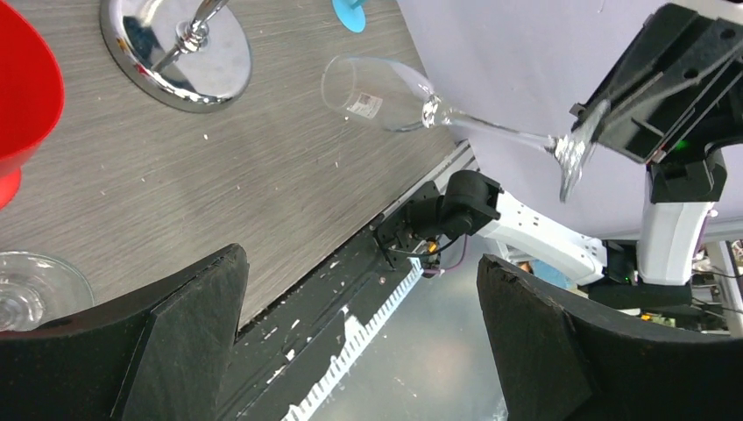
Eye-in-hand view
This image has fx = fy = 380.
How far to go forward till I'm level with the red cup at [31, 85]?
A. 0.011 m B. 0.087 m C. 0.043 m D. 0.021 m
B
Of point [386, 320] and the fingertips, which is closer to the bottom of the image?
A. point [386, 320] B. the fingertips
A
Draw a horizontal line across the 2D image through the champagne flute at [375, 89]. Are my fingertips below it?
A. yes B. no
A
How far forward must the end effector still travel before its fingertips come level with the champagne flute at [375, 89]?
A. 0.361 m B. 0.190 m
B
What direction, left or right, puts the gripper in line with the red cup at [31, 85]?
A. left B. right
A
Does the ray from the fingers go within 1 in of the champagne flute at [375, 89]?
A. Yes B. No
B
